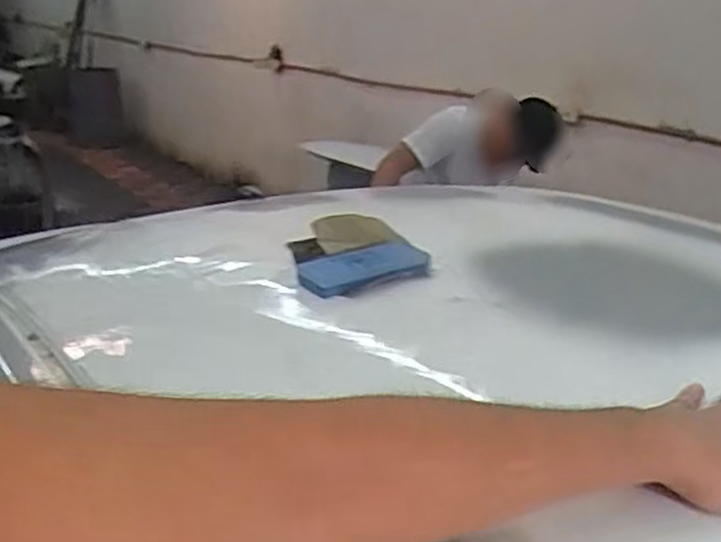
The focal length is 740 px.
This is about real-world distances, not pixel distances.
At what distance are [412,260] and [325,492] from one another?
19.72 inches

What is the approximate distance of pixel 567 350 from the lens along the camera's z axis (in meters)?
0.783

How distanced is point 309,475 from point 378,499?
3.7cm

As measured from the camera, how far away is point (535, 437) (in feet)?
1.292

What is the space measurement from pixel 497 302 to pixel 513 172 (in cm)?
205.5

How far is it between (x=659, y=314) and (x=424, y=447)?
47.9cm

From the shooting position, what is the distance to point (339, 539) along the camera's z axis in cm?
33.3

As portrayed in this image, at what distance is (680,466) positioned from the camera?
436mm

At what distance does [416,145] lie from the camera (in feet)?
7.323

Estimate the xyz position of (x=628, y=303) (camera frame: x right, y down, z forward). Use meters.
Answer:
(0.275, 0.033, 0.760)

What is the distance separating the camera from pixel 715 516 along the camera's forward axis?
455 mm

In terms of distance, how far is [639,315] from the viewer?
0.745 metres

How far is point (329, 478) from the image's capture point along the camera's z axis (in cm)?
32.7

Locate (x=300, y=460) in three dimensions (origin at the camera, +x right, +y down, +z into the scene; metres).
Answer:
(-0.026, 0.081, 0.319)

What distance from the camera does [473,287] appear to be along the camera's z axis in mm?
792

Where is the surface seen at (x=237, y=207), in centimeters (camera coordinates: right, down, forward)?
(-19.3, -10.0, 116.5)

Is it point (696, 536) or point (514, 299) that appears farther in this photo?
point (514, 299)

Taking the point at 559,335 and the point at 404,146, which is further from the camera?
the point at 404,146

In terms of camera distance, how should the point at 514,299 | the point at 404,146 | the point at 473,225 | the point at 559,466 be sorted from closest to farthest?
1. the point at 559,466
2. the point at 514,299
3. the point at 473,225
4. the point at 404,146

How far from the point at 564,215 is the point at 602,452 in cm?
75.9

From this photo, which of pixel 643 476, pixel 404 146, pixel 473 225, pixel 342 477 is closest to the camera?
pixel 342 477

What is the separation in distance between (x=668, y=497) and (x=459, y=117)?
196.7 cm

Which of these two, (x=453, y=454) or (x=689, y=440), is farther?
(x=689, y=440)
